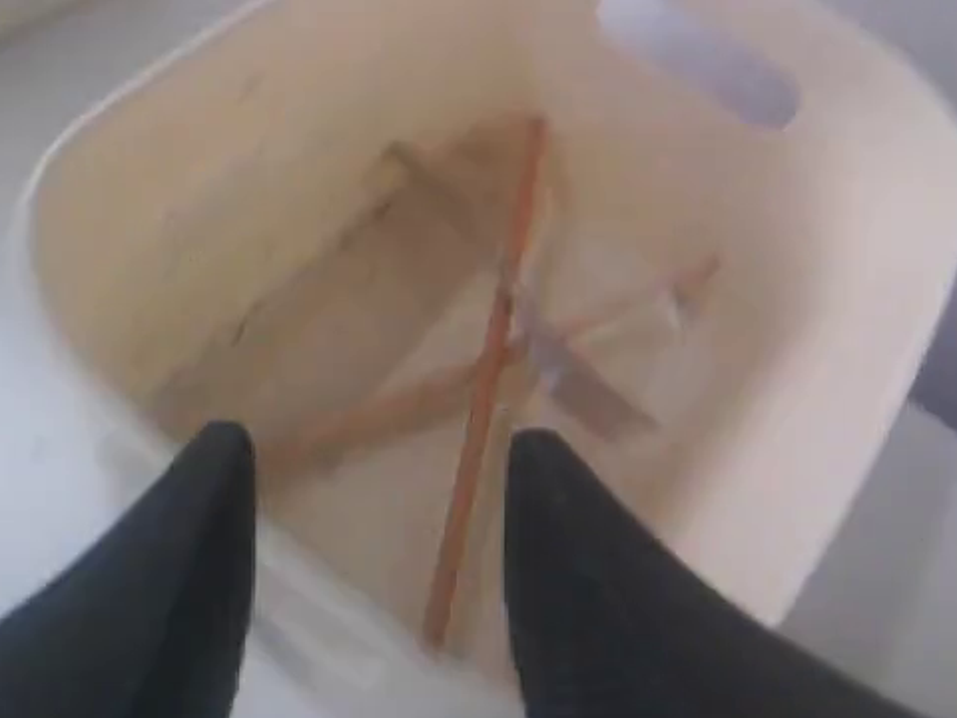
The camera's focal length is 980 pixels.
How far must the arm move sideways so the gripper is aligned with the fork at (577, 371)? No need to be exact.

8cm right.

gripper pushed 10cm where it points... still short of the fork at (577, 371)?

Yes.

